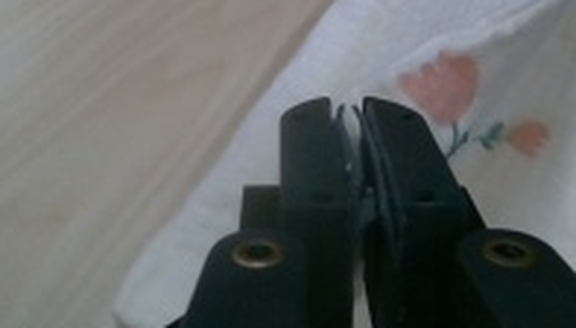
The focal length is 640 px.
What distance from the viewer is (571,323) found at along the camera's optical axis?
6.1 centimetres

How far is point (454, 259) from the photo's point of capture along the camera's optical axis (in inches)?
2.89

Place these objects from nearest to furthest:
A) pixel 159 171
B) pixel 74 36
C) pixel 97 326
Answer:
pixel 97 326
pixel 159 171
pixel 74 36

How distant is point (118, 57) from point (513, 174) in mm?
150

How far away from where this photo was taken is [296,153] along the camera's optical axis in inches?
3.63

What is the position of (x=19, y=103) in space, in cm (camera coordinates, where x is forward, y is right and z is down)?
(22.3, -9.6, -2.2)

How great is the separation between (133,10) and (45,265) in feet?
0.37

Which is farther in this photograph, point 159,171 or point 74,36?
point 74,36

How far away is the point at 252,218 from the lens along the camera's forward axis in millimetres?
87

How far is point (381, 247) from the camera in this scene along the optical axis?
8.7 cm

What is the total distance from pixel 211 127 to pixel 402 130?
0.442ft

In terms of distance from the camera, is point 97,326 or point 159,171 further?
point 159,171

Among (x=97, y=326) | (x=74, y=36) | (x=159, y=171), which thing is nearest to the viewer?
(x=97, y=326)

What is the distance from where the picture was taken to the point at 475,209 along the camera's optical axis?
0.08 metres

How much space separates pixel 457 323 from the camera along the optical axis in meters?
0.07

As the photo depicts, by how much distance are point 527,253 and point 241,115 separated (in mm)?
163

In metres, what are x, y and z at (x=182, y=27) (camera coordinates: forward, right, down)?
(0.250, -0.042, -0.055)

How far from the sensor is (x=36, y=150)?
21.3cm

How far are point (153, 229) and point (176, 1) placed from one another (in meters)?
0.11

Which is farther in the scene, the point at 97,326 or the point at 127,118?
the point at 127,118

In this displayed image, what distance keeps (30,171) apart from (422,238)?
0.17m

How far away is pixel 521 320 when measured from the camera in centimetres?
6.2

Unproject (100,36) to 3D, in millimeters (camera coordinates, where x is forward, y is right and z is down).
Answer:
(244, -73, -50)
